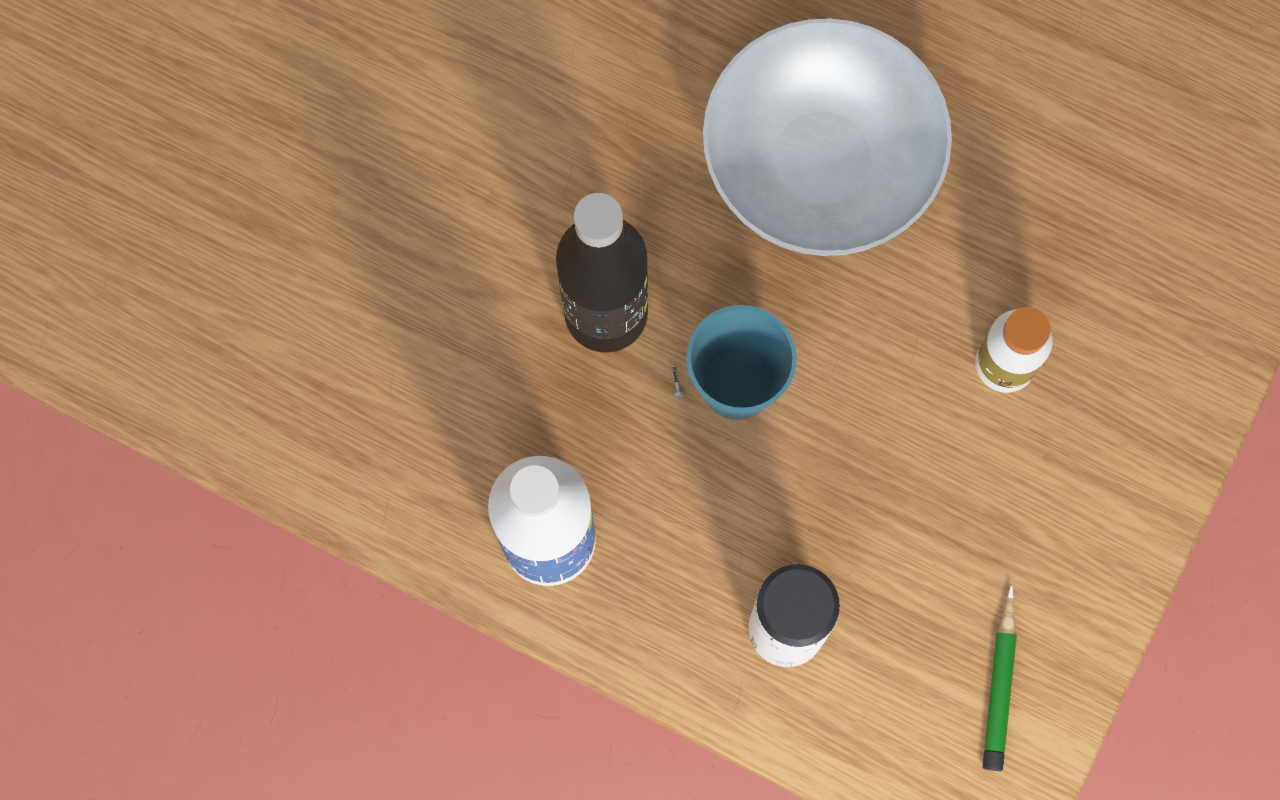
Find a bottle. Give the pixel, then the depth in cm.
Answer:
(603,276), 144.6 cm

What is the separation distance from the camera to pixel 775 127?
1.637 meters

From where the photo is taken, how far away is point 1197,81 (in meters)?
1.647

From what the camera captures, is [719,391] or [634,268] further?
[719,391]

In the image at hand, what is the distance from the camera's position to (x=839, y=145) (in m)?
1.634

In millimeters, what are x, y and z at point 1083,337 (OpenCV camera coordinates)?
(316, -45, 1606)

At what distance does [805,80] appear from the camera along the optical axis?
1637mm

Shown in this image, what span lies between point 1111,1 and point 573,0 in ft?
1.302

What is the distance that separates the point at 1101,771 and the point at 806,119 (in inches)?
33.36

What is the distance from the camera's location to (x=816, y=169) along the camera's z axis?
64.18 inches

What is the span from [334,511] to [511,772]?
2.203ft

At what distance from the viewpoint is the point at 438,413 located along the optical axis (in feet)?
5.239

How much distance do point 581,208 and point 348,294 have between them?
0.290 metres

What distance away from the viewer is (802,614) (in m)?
1.430

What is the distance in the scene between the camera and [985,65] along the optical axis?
65.00 inches

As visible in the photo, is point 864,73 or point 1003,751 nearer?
point 1003,751

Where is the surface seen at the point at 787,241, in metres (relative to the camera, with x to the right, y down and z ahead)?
(0.104, -0.112, 1.591)

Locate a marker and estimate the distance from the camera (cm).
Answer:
(1000, 689), 153.8 cm
